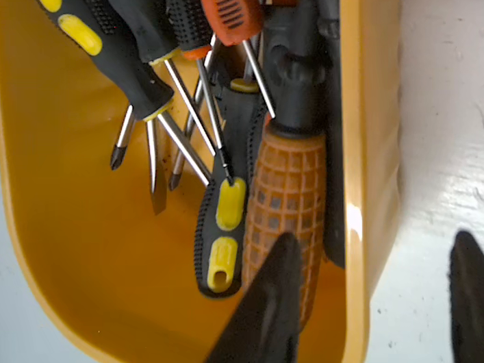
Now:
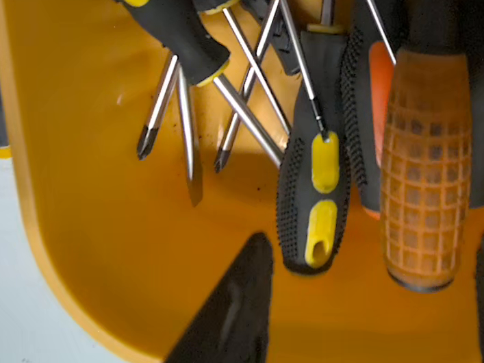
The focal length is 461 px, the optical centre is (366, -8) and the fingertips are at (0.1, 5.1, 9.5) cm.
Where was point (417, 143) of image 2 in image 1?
[274, 213]
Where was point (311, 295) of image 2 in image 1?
[214, 316]
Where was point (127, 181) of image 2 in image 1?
[99, 187]
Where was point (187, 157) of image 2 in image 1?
[151, 173]
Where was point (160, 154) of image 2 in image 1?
[130, 167]
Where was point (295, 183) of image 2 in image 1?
[204, 218]
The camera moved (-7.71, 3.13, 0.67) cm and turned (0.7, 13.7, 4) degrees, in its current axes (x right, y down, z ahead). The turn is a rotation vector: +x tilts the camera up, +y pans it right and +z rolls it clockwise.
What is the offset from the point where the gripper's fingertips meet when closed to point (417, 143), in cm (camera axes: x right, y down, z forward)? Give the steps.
Same point in image 1: (274, 213)
Lens distortion: small
Without the rotation = (274, 213) rotated by (-0.7, -13.7, -4) degrees = (168, 248)
Parallax in x = 168 - 417 = -249 px
Pixels from centre = 168 - 366 = -198 px
Depth = (focal length * move right - pixels from centre * move ahead) / parallax = (461 * (-7.71) - (-198) * 0.67) / (-249) = (-3554.31 - (-132.66)) / (-249) = -3421.65 / (-249) = 13.7 cm
Right of the camera: about 1.5 cm
Down from the camera: about 4.2 cm
From the fingertips = (right, down, depth) - fingertips = (1.5, 4.2, 13.7) - (0.1, 5.1, 9.5) = (1.4, -0.9, 4.2) cm
If I closed now, would that point be between the fingertips? no
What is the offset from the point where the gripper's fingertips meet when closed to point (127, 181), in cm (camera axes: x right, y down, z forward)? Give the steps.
Same point in image 1: (99, 187)
Lens distortion: small
Without the rotation = (99, 187) rotated by (-0.7, -13.7, -4) degrees = (-59, 259)
Parallax in x = -59 - 127 = -186 px
Pixels from centre = -59 - 366 = -425 px
Depth = (focal length * move right - pixels from centre * move ahead) / parallax = (461 * (-7.71) - (-425) * 0.67) / (-186) = (-3554.31 - (-284.75)) / (-186) = -3269.56 / (-186) = 17.6 cm
Right of the camera: about -9.2 cm
Down from the camera: about 6.7 cm
From the fingertips = (right, down, depth) - fingertips = (-9.2, 6.7, 17.6) - (0.1, 5.1, 9.5) = (-9.3, 1.6, 8.1) cm
If I closed now, would that point be between the fingertips? no
